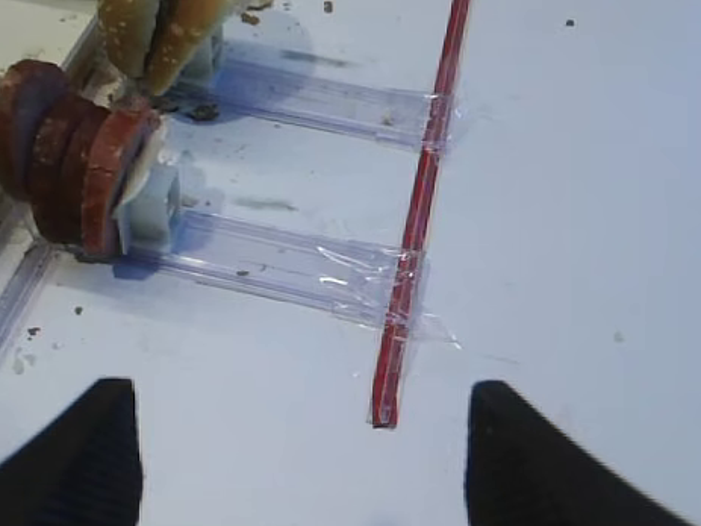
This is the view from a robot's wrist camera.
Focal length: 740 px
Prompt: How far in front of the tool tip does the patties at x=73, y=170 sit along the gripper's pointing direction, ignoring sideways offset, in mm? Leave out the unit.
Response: 190

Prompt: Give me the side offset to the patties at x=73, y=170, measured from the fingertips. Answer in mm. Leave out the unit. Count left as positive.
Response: 92

